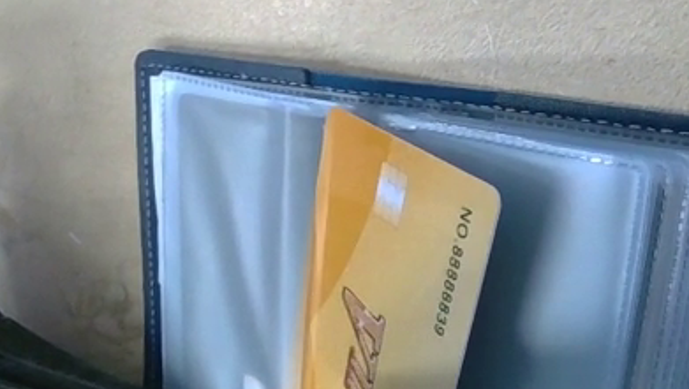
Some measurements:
[request] Report the depth value at the orange-yellow credit card at [390, 349]. (in cm)
[reply] The depth is 14.9 cm.
[request] Which of pixel [423, 233] and pixel [307, 250] is at the greater distance from the camera?
[reply] pixel [307, 250]
[request] Of pixel [228, 136] and pixel [353, 236], which is a longer way from the camera?
[reply] Probably pixel [228, 136].
[request] what depth is pixel [237, 115] at
(in cm)
[reply] Approximately 18.5 cm.
[request] I need to know: is pixel [464, 314] over 30 cm from the camera?
[reply] No
[request] What distance is pixel [547, 166] from the camera at in cm?
[reply] Estimated at 13.0 cm.
[request] Could you tell me how far apart pixel [237, 115] and the orange-yellow credit card at [390, 349] really are in cm?
[reply] About 7.0 cm, straight-line.
